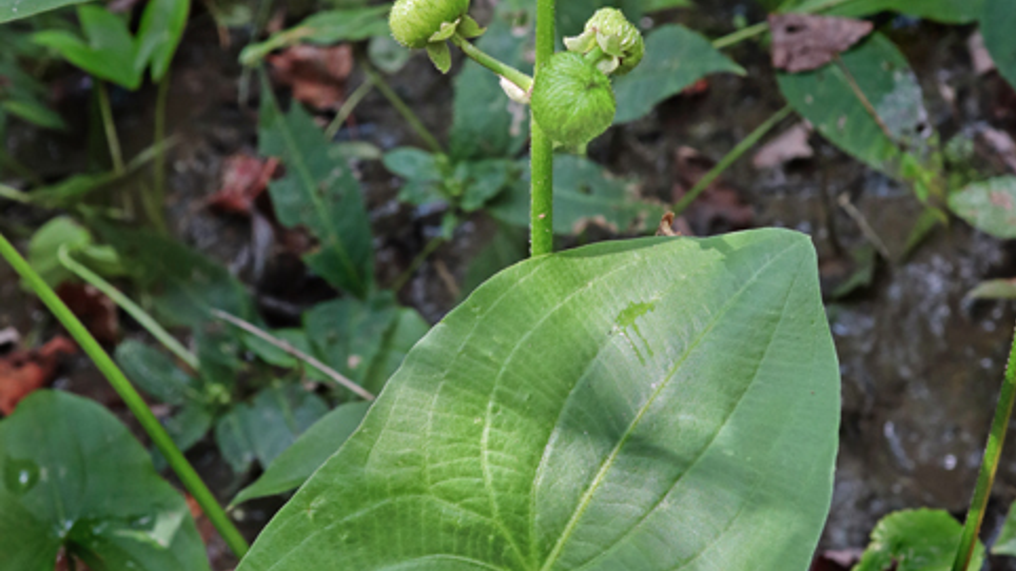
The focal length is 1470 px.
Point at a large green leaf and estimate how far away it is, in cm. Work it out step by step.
Location: (319, 197)
Edges: (266, 83), (365, 296)
Apparent size = √((365 - 266)² + (296 - 83)²) = 235 px
Actual size ≈ 7.7 cm
Depth = focal length × actual size / apparent size = 1470 × 7.7 / 235 = 48.2 cm
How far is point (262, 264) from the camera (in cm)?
55.0
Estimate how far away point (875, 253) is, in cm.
50.2
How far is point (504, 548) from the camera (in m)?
0.268
